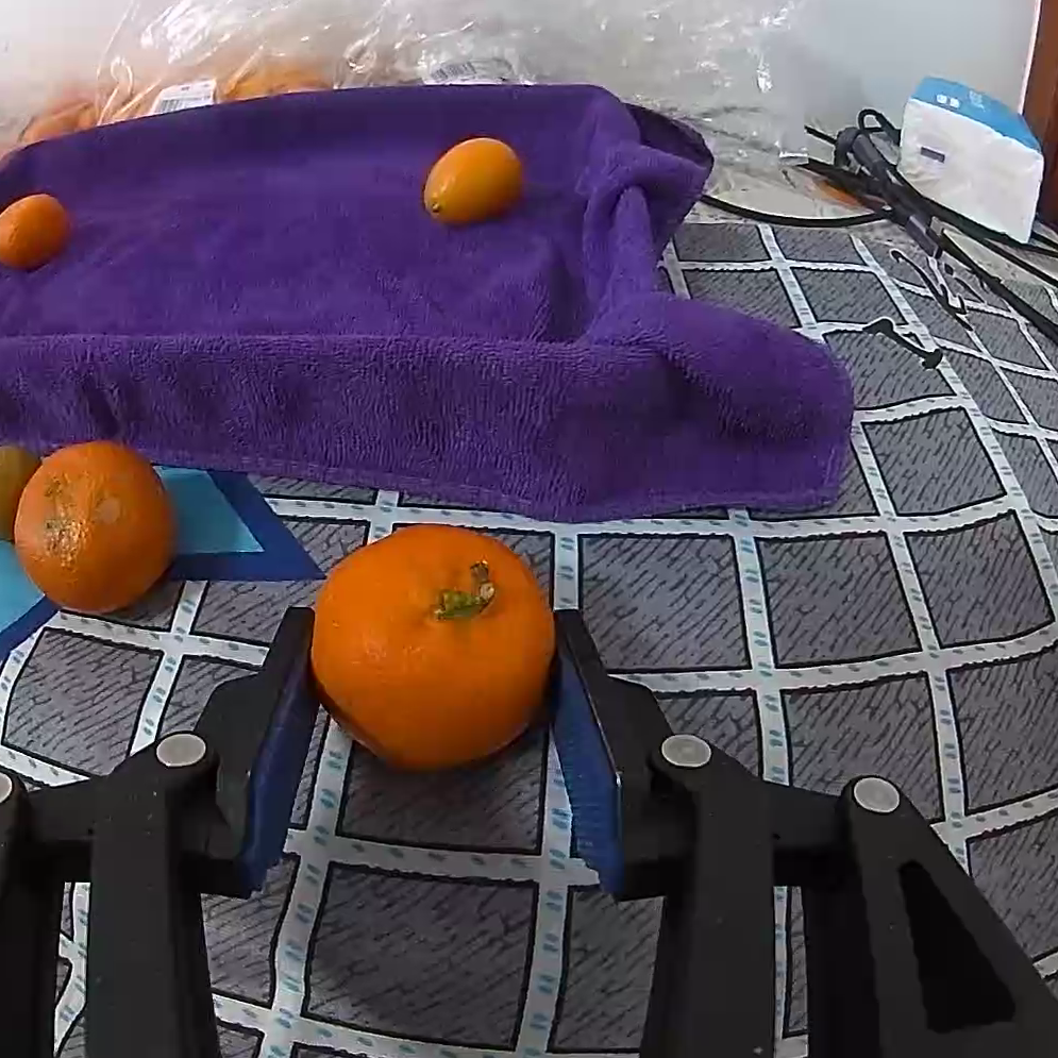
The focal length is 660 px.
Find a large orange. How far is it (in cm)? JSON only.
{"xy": [434, 626], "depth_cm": 9.6}
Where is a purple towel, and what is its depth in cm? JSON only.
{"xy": [257, 295], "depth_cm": 21.4}
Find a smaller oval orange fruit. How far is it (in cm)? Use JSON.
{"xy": [33, 228], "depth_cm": 24.2}
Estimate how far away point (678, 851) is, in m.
0.060
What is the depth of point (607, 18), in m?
0.302
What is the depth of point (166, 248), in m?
0.247
